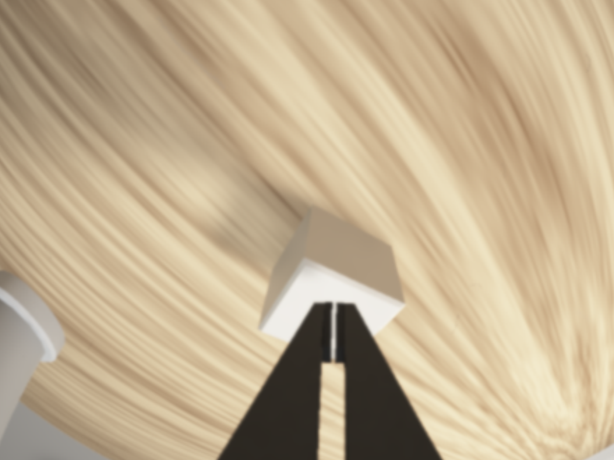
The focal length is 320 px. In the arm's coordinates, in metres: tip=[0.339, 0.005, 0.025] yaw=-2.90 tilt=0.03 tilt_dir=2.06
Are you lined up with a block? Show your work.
Block: pixel (331, 276)
Where the gripper would land: (334, 281)
Offset right in the image ≈ -0.001 m
Offset up in the image ≈ 0.002 m
Image right, in the arm's axes = (cos(yaw), sin(yaw)) = (cos(-2.90), sin(-2.90)) = (-0.971, -0.239)
Image up, in the arm's axes = (-sin(yaw), cos(yaw)) = (0.239, -0.971)
Move = offset right × image right + offset up × image up = -0.001 × (-0.971, -0.239) + 0.002 × (0.239, -0.971) = (0.001, -0.002) m
Target = tip + move = (0.339, 0.005) + (0.001, -0.002) = (0.340, 0.003) m
Distance to move = √(0.001² + (-0.002)²) = 0.002 m
Lined up (within 0.02 m)? 0.002 < 0.02, so yes
